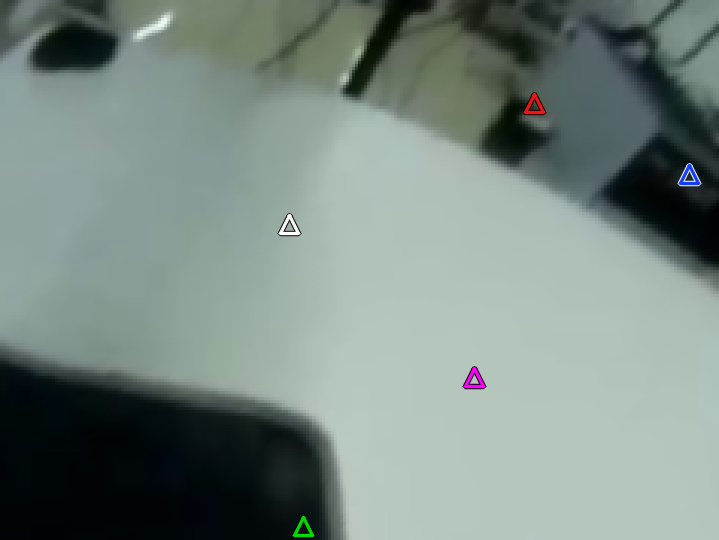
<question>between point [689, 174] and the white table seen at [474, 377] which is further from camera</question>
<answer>Point [689, 174]</answer>
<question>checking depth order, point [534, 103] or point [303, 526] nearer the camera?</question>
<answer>Point [303, 526]</answer>
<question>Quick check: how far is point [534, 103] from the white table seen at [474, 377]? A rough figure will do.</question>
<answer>244 centimetres</answer>
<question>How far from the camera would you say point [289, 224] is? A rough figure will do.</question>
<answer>39 centimetres</answer>
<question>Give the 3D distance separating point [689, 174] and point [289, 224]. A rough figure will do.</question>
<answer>206 centimetres</answer>
